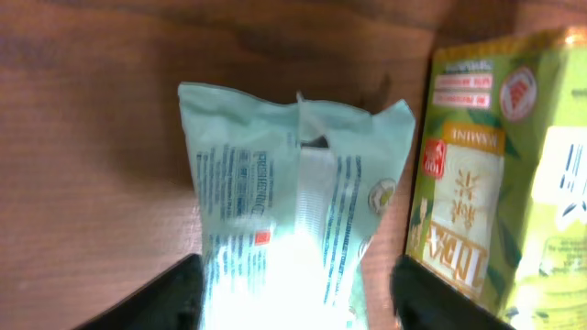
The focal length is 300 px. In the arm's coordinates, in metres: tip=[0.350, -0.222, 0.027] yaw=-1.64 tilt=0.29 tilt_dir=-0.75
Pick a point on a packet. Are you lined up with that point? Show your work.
Packet: at (296, 164)
Where the gripper would land: (291, 265)
Error right in the image: about 0.002 m
Error up in the image: about 0.034 m
Image right, in the arm's axes = (cos(yaw), sin(yaw)) = (cos(-1.64), sin(-1.64)) = (-0.069, -0.998)
Image up, in the arm's axes = (-sin(yaw), cos(yaw)) = (0.998, -0.069)
Move = error right * image right + error up * image up = 0.002 * (-0.069, -0.998) + 0.034 * (0.998, -0.069) = (0.034, -0.004) m
New position = tip + move = (0.350, -0.222) + (0.034, -0.004) = (0.384, -0.226) m
Length of the move = sqrt(0.034^2 + (-0.004)^2) = 0.034 m
Lined up (within 0.02 m)? 0.034 >= 0.02, so no
